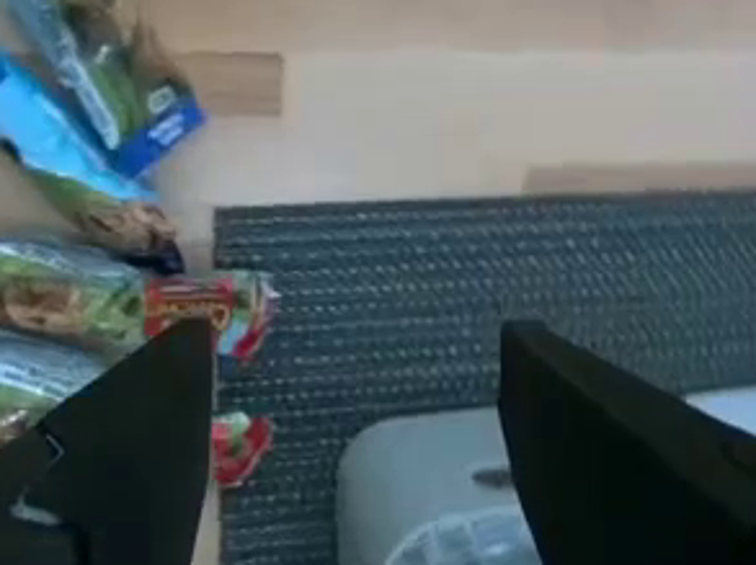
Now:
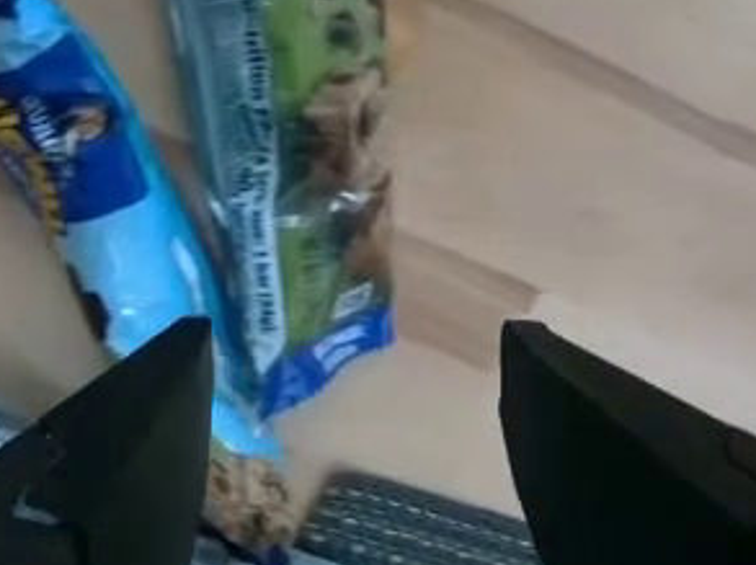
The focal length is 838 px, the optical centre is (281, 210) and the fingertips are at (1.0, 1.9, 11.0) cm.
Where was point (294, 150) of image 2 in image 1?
[72, 24]
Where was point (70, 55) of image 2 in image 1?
out of view
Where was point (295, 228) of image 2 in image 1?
[96, 64]
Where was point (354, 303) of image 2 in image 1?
[164, 101]
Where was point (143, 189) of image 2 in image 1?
[4, 74]
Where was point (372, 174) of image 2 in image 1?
[127, 21]
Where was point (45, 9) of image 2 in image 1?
out of view
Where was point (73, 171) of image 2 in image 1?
out of view
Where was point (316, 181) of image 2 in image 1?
[94, 36]
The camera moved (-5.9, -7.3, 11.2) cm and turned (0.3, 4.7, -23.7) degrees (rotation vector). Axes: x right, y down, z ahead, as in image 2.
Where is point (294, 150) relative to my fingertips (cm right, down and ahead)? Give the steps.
In image 1: (72, 24)
Lens distortion: small
Corrected for the turn = (72, 24) rotated by (-0.3, -4.7, 23.7) degrees = (94, -59)
Parallax in y = -59 − 150 = -209 px
Pixels from centre = -59 − 210 = -269 px
Depth = (focal length × move down − pixels from centre × move ahead) / parallax = (838 × (-7.3) − (-269) × 11.2) / (-209) = (-6117.4 − (-3012.8)) / (-209) = -3104.6 / (-209) = 14.9 cm
Right of the camera = (x − centre x) × depth / focal length = (294 − 281) × 14.9 / 838 = 0.2 cm
Down from the camera = (y − centre y) × depth / focal length = (150 − 210) × 14.9 / 838 = -1.1 cm
Offset = (right, down, depth) − fingertips = (0.2, -1.1, 14.9) − (1.0, 1.9, 11.0) = (-0.8, -3.0, 3.9) cm
Between the fingers? no
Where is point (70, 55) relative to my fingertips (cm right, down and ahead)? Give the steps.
In image 1: out of view, so can't triangulate
Depth by eye ≈ 13.1 cm
Right of the camera = (x − centre x) × depth / focal length = (70 − 281) × 13.1 / 838 = -3.3 cm
Down from the camera = (y − centre y) × depth / focal length = (55 − 210) × 13.1 / 838 = -2.4 cm
Offset = (right, down, depth) − fingertips = (-3.3, -2.4, 13.1) − (1.0, 1.9, 11.0) = (-4.3, -4.3, 2.1) cm
Between the fingers? no
